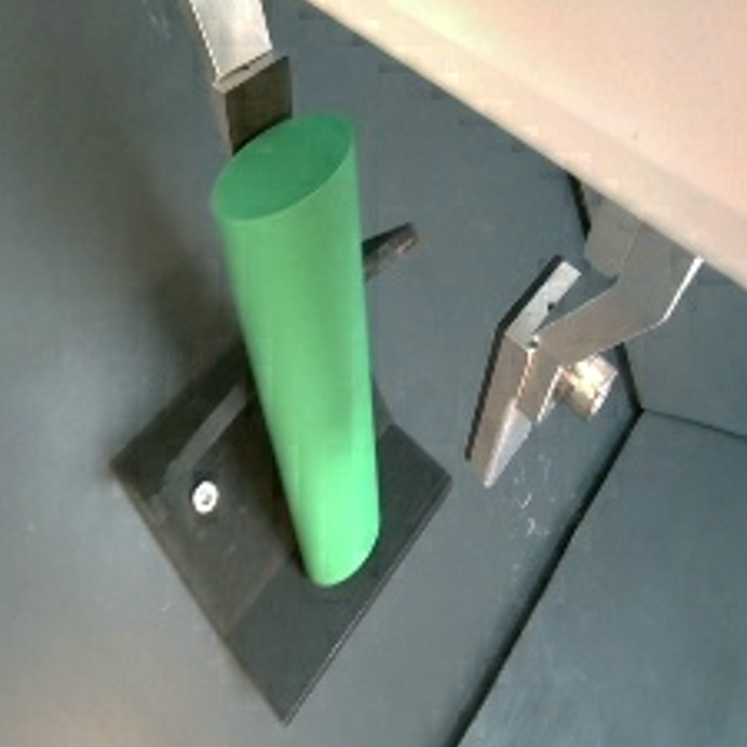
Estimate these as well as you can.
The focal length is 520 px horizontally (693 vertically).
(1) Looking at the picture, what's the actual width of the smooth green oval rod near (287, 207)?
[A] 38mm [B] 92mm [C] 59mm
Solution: A
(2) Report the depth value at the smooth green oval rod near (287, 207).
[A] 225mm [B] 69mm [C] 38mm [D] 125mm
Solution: D
